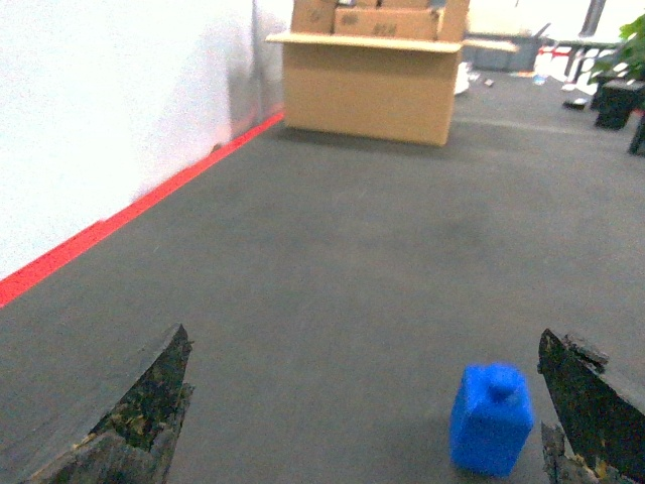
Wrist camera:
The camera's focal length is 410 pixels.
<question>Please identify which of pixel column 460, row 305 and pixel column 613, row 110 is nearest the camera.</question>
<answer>Pixel column 460, row 305</answer>
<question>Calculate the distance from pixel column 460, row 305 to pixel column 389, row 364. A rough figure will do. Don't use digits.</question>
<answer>Fourteen centimetres</answer>
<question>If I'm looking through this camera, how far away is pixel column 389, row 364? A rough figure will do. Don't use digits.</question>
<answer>Forty-two centimetres</answer>
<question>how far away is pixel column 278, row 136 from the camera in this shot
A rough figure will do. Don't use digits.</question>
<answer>One hundred ten centimetres</answer>
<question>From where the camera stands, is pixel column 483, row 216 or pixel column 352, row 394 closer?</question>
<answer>Pixel column 352, row 394</answer>
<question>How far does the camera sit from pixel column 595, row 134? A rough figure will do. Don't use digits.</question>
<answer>One hundred thirty centimetres</answer>
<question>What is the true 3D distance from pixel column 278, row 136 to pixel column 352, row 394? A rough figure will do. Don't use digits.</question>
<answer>Eighty-six centimetres</answer>
